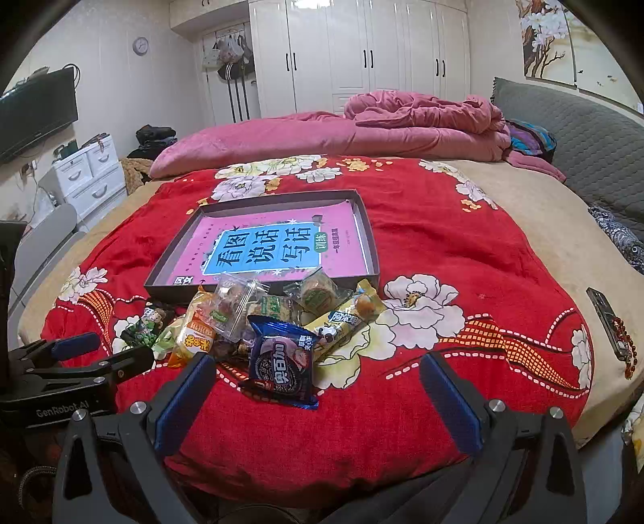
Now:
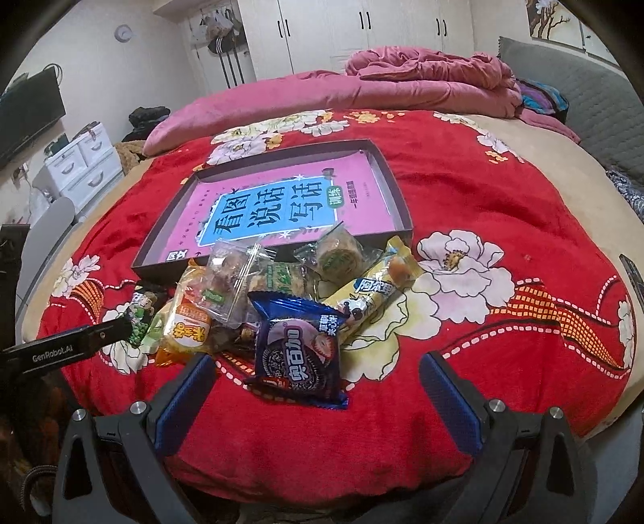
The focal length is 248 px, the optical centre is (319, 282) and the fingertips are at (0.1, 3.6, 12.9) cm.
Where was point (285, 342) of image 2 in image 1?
[273, 353]
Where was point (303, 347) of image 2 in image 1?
[286, 358]
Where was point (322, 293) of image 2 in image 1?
[303, 321]
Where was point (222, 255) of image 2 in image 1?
[228, 285]
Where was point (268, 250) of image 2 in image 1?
[263, 285]
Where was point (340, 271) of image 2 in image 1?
[318, 305]
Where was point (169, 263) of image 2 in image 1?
[177, 286]
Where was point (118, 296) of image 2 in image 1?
[128, 308]
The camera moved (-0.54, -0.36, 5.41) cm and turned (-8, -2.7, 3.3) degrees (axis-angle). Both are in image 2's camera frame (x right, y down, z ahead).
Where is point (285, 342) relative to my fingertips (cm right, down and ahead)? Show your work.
Same point in image 1: (273, 353)
Lens distortion: too large to triangulate
Depth ≈ 13.9 cm
Right of the camera = (x − centre x) × depth ÷ focal length = (285 − 319) × 13.9 ÷ 248 = -1.9 cm
Down from the camera = (y − centre y) × depth ÷ focal length = (342 − 282) × 13.9 ÷ 248 = 3.4 cm
Offset = (right, down, depth) − fingertips = (-1.9, 3.4, 13.9) − (0.1, 3.6, 12.9) = (-2.0, -0.2, 1.0) cm
Between the fingers? maybe
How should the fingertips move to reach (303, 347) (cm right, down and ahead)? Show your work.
Same point in image 1: (286, 358)
Lens distortion: small
Without the rotation = (286, 358) rotated by (8, 2.7, -3.3) degrees = (302, 323)
Shift in y = 323 − 347 = -24 px
Pixels from centre = 323 − 282 = 41 px
Depth = (focal length × move down − pixels from centre × move ahead) ÷ shift = (248 × (-0.36) − 41 × 5.41) ÷ (-24) = (-89.28 − 221.81) ÷ (-24) = -311.09 ÷ (-24) = 13.0 cm
Right of the camera = (x − centre x) × depth ÷ focal length = (303 − 319) × 13.0 ÷ 248 = -0.8 cm
Down from the camera = (y − centre y) × depth ÷ focal length = (347 − 282) × 13.0 ÷ 248 = 3.4 cm
Offset = (right, down, depth) − fingertips = (-0.8, 3.4, 13.0) − (0.1, 3.6, 12.9) = (-0.9, -0.2, 0.1) cm
Between the fingers? yes
